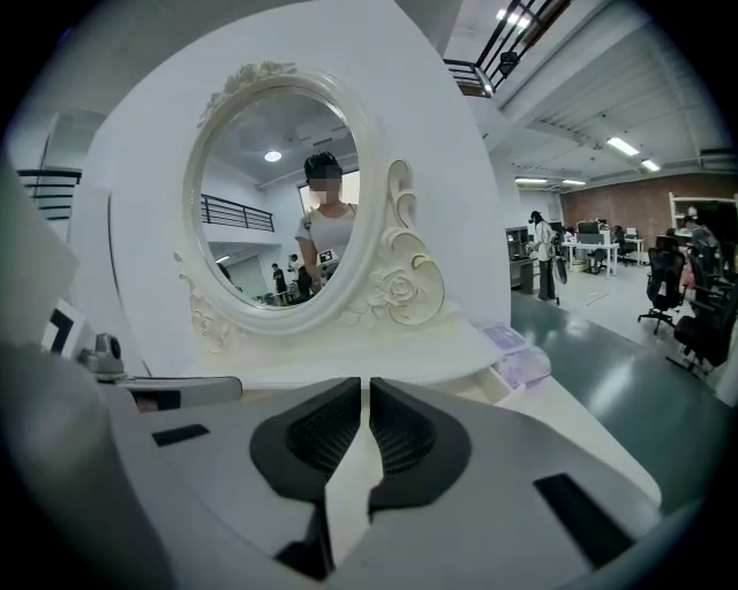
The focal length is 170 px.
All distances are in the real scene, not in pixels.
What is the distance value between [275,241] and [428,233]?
5071mm

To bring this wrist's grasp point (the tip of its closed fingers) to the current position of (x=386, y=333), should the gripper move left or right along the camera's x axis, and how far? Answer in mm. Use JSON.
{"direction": "right", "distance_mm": 46}

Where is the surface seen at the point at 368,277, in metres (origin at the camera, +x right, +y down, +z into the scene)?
(0.002, -0.030, 0.315)

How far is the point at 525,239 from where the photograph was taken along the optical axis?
96.10 inches

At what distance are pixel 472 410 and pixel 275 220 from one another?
17.963ft

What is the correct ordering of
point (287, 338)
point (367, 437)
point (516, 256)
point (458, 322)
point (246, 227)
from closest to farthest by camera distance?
point (367, 437) → point (458, 322) → point (287, 338) → point (516, 256) → point (246, 227)

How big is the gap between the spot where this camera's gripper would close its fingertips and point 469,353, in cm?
20.6

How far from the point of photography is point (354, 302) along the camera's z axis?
13.08 inches

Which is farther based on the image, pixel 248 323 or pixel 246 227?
pixel 246 227

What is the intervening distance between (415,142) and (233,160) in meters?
5.302

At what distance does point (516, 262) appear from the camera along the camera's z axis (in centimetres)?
245.1

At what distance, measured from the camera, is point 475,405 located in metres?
0.060

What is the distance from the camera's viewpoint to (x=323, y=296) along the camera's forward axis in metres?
0.318

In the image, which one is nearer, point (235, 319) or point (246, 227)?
point (235, 319)

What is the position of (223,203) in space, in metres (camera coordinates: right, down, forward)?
(-3.903, -2.442, 3.601)

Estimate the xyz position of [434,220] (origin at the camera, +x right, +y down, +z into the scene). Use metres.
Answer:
(0.128, -0.139, 0.307)

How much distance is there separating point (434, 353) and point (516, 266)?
11.135 feet

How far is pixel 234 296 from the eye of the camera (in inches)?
14.39

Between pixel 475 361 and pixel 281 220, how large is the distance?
5.314 metres

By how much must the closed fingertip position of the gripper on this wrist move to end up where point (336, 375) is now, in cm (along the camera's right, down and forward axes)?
(-4.2, 7.6, 15.0)

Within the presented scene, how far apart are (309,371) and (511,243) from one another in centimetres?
370.7

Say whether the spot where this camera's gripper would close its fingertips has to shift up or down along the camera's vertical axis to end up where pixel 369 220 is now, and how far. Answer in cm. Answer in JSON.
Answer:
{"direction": "up", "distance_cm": 17.6}

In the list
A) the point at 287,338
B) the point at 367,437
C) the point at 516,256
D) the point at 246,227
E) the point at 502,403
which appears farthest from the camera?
the point at 246,227

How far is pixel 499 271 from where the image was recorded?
33.3 cm

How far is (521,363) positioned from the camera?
210mm

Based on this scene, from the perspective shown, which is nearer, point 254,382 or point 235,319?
point 254,382

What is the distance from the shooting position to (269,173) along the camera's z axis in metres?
3.713
